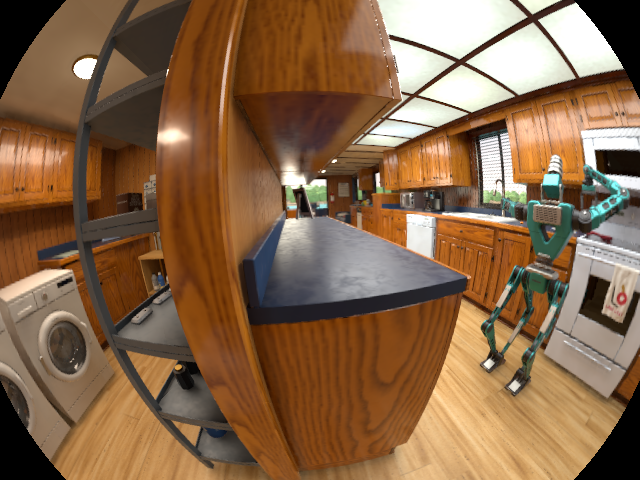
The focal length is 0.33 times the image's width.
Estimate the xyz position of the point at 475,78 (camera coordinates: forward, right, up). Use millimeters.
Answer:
(979, 1225, 1273)

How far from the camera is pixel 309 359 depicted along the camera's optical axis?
383 millimetres

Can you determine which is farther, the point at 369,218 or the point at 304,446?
the point at 369,218

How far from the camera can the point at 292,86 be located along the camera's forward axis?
289 millimetres

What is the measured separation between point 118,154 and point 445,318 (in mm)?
3548

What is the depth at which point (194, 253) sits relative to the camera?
0.259 m

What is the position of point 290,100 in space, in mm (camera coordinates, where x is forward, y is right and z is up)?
(328, -55, 258)

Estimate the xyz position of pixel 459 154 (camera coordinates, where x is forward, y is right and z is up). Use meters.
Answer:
(2.262, 1.897, 1.163)

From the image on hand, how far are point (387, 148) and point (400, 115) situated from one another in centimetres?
174.5

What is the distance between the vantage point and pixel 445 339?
17.05 inches

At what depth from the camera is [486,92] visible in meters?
1.116

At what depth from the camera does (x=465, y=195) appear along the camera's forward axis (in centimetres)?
250.8

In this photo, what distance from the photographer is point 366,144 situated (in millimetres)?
3458

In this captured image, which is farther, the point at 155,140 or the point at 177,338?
the point at 155,140

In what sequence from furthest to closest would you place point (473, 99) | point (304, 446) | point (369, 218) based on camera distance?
point (369, 218) → point (473, 99) → point (304, 446)

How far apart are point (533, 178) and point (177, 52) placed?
7.623ft

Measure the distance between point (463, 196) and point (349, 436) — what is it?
316.7 centimetres

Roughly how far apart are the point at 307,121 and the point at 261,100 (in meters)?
0.154

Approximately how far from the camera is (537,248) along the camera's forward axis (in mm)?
693

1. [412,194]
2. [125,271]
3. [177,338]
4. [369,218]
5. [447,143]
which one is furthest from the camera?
[369,218]

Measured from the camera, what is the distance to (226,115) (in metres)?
0.250

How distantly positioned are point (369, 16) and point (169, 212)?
1.843 ft

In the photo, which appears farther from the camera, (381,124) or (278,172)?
(381,124)
